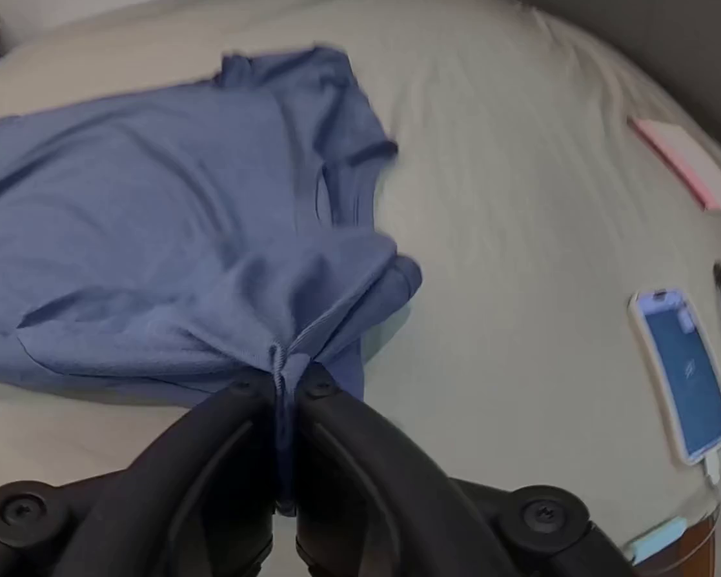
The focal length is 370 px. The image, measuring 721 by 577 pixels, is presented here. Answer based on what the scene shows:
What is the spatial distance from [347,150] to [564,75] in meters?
0.49

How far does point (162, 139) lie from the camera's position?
0.35 meters

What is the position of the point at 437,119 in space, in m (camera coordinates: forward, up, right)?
(0.404, 0.197, 0.099)

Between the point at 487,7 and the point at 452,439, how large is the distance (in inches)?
43.14

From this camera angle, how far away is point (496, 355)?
242 millimetres

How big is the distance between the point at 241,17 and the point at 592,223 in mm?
842

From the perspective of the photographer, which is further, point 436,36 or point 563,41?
point 563,41

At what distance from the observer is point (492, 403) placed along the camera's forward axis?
8.82 inches

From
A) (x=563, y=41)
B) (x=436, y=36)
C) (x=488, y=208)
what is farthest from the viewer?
(x=563, y=41)

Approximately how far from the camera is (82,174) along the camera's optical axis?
31.8cm

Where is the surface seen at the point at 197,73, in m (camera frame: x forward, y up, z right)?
(0.473, 0.340, -0.255)

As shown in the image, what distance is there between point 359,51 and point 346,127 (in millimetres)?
265

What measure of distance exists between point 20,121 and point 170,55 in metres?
0.32

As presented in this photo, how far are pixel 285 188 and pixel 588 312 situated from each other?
0.920ft

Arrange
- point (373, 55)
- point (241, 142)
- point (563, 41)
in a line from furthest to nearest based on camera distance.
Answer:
point (563, 41) > point (373, 55) > point (241, 142)

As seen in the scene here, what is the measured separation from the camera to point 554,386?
230mm

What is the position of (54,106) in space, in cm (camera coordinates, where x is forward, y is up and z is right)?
(42.0, 29.4, -52.4)

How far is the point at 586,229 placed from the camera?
1.020 feet

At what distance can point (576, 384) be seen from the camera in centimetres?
23.0

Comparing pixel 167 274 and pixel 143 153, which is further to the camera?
pixel 143 153

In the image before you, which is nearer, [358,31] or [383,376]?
[383,376]

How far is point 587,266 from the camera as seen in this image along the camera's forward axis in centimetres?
28.7

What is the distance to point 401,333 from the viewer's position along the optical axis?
250 millimetres
